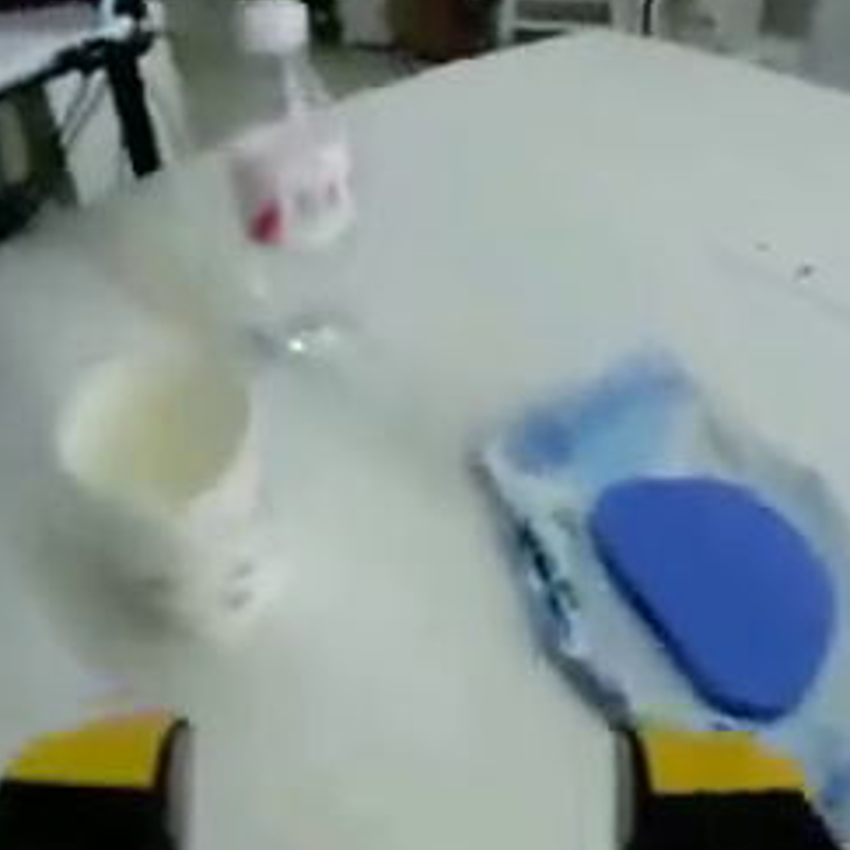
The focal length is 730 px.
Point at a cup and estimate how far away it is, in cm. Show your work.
Location: (159, 428)
Edge pixels: (147, 356), (176, 624)
Apparent span = √((176 − 147)² + (624 − 356)²) = 270 px
Actual span ≈ 9.5 cm
Distance from the camera = focal length × actual span / apparent span = 730 × 9.5 / 270 = 25.7 cm
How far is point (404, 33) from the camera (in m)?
3.409
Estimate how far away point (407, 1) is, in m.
3.194
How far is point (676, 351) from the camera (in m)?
0.363
